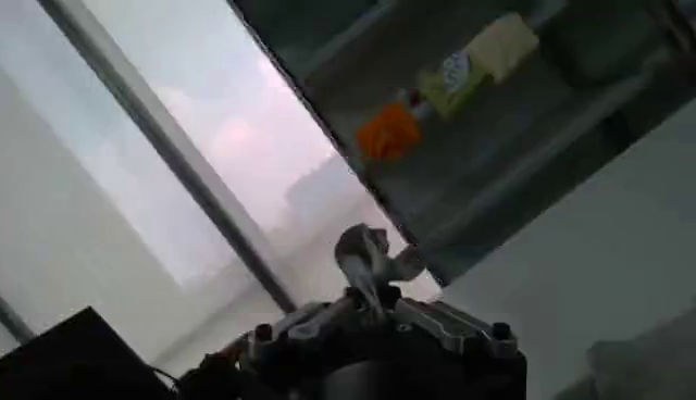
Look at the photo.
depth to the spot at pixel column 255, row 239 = 1.85 m
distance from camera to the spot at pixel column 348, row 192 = 1.79 m
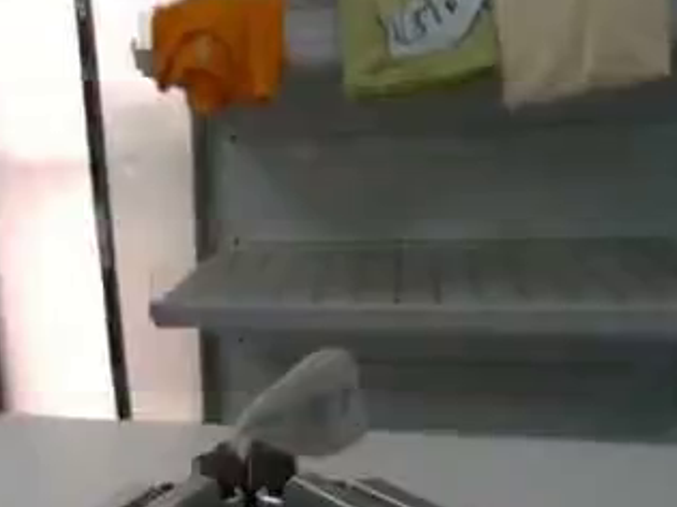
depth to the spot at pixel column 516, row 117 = 1.32 m
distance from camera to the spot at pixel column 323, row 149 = 1.36 m
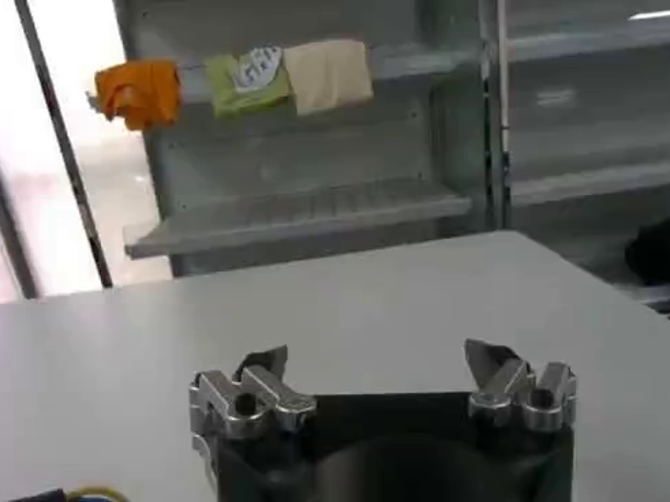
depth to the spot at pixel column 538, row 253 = 0.53 m
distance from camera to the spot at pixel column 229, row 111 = 1.08 m
